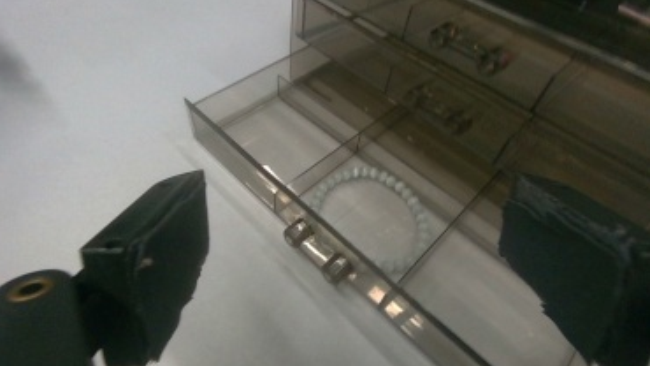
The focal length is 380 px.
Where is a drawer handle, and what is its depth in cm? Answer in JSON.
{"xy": [447, 36], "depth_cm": 17.3}
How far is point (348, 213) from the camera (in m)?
0.210
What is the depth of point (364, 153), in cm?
24.0
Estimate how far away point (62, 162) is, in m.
0.217
